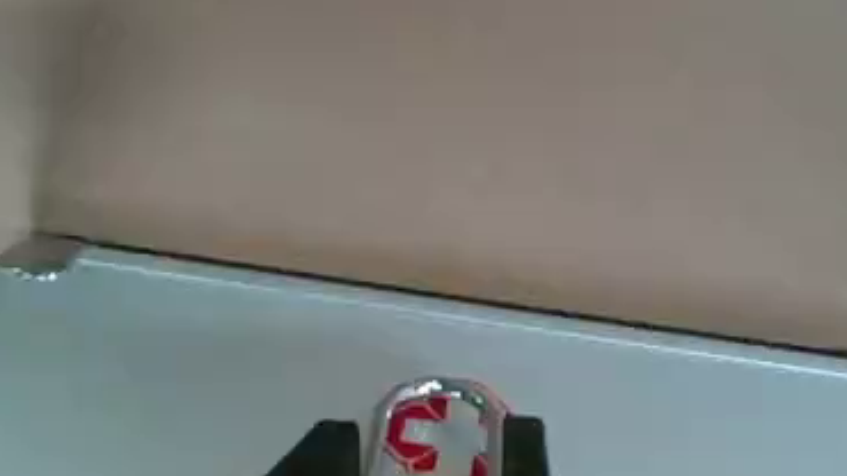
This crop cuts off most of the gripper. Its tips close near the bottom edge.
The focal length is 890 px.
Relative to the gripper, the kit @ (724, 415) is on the right.
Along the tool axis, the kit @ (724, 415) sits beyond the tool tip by 3.8 centimeters.
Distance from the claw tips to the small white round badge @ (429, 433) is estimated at 1.2 centimeters.
